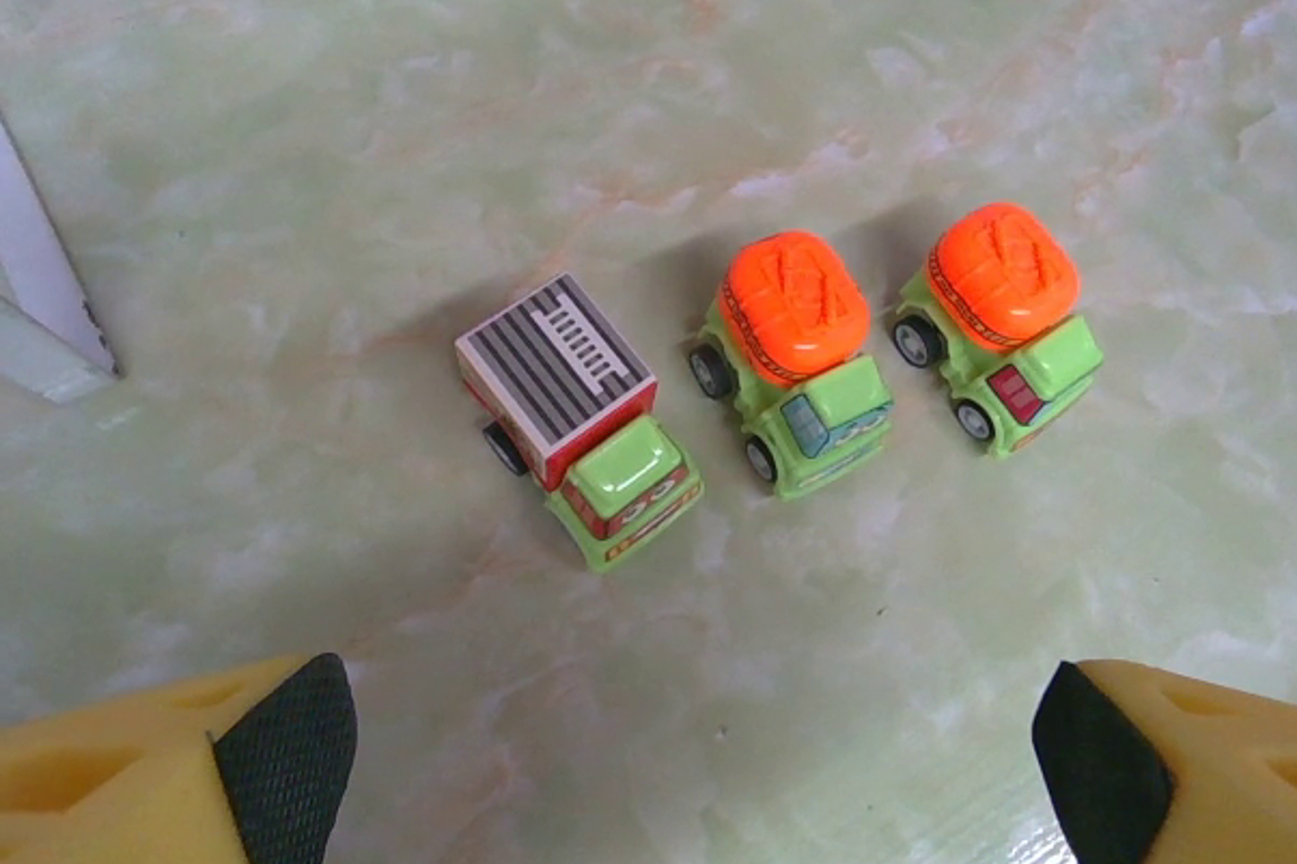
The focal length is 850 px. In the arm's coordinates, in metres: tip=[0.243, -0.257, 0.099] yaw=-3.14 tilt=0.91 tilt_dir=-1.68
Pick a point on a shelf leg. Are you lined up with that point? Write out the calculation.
Shelf leg: pixel (44, 298)
Going straight down, the gripper lands at: (641, 686)
Offset right in the picture ≈ -0.133 m
Offset up in the picture ≈ 0.075 m
Picture right, in the arm's axes = (cos(yaw), sin(yaw)) = (cos(-3.14), sin(-3.14)) = (-1.000, -0.002)
Picture up, in the arm's axes = (-sin(yaw), cos(yaw)) = (0.002, -1.000)
Move = offset right · picture right + offset up · picture up = -0.133 · (-1.000, -0.002) + 0.075 · (0.002, -1.000) = (0.133, -0.075) m
Target = tip + move = (0.243, -0.257) + (0.133, -0.075) = (0.376, -0.332) m
Length of the move = √(0.133² + (-0.075)²) = 0.153 m
Lined up (within 0.02 m)? 0.153 ≥ 0.02, so no
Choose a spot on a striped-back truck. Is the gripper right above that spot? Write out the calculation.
Striped-back truck: pixel (576, 416)
Going straight down, the gripper lands at: (641, 686)
Offset right in the picture ≈ -0.016 m
Offset up in the picture ≈ 0.044 m
Picture right, in the arm's axes = (cos(yaw), sin(yaw)) = (cos(-3.14), sin(-3.14)) = (-1.000, -0.002)
Picture up, in the arm's axes = (-sin(yaw), cos(yaw)) = (0.002, -1.000)
Move = offset right · picture right + offset up · picture up = -0.016 · (-1.000, -0.002) + 0.044 · (0.002, -1.000) = (0.016, -0.044) m
Target = tip + move = (0.243, -0.257) + (0.016, -0.044) = (0.259, -0.301) m
Length of the move = √(0.016² + (-0.044)²) = 0.047 m
Lined up (within 0.02 m)? 0.047 ≥ 0.02, so no
